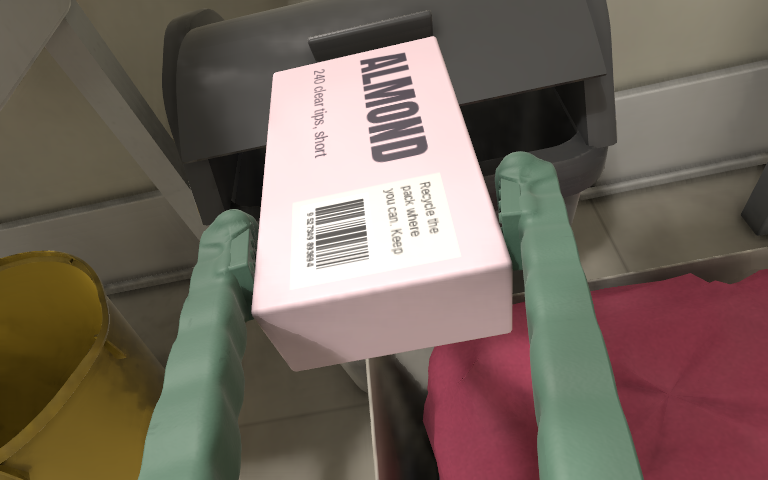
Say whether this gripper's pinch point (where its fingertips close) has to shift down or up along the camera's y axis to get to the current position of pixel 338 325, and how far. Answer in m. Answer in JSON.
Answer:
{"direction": "down", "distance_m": 0.032}

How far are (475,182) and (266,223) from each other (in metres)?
0.06

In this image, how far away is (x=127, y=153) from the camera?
71.5 centimetres

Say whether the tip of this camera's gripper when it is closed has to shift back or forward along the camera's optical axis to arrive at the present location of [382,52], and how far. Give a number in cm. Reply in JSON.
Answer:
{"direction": "forward", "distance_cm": 3.1}

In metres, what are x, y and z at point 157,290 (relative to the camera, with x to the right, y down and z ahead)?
(-0.399, 0.089, 0.891)

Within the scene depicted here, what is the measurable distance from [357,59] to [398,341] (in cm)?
11.7

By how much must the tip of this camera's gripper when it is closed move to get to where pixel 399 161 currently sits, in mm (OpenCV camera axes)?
(7, -16, -14)

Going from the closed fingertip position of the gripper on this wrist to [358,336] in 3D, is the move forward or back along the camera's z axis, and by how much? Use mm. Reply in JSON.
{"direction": "back", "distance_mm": 28}

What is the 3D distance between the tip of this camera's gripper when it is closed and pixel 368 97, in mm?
46

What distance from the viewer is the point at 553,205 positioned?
0.13 meters

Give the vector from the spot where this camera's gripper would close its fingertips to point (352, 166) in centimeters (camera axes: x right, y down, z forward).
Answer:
(-0.8, -1.5, -1.1)

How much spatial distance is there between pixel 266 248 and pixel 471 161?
0.07 metres

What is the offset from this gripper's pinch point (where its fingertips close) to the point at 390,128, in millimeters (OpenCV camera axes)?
(4, -29, -2)

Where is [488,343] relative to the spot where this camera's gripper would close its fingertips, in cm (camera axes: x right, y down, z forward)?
(6.7, 7.3, 14.4)

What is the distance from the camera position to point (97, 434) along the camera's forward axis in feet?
1.76

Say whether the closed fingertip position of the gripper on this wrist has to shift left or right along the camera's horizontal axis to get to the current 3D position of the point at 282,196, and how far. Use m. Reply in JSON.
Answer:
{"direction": "left", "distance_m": 0.030}

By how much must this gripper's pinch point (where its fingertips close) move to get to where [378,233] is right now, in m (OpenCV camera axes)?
(0.000, 0.007, -0.032)

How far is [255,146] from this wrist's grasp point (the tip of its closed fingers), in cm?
16.4

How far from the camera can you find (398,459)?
413 mm

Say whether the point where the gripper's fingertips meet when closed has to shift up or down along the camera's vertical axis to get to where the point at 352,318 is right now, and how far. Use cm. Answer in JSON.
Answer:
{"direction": "down", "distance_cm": 3.0}
